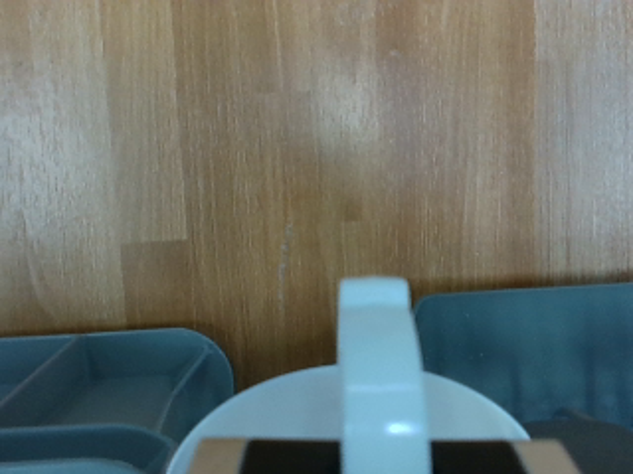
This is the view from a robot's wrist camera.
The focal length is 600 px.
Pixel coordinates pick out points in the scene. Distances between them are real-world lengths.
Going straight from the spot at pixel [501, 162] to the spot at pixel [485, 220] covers 0.025 metres.
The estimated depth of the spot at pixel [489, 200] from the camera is 0.257 metres.
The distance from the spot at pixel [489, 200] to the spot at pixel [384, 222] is 0.046 metres.
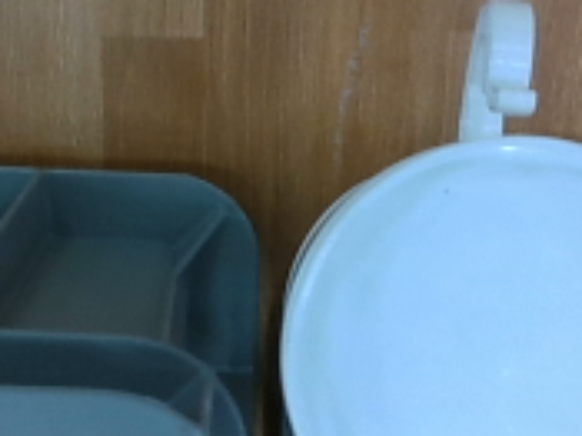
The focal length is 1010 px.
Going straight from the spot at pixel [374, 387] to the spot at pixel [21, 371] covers 0.070 metres.
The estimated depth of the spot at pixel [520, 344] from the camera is 0.153 metres.
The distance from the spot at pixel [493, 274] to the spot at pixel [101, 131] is 0.151 metres.
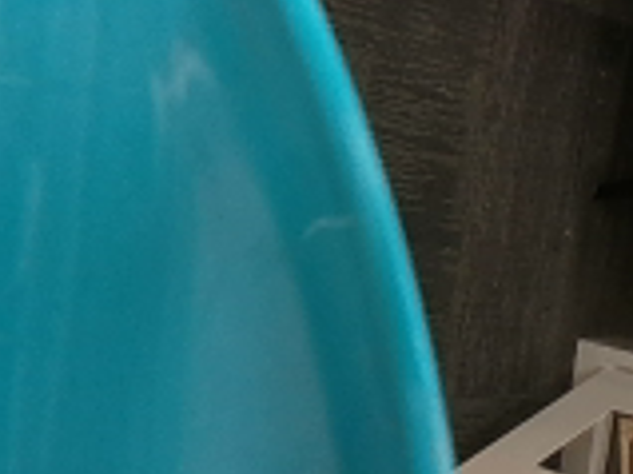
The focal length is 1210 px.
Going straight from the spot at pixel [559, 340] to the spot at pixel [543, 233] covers 0.188 metres.
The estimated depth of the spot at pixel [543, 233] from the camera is 1.837 metres.
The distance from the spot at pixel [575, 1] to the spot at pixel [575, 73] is 0.105 metres.
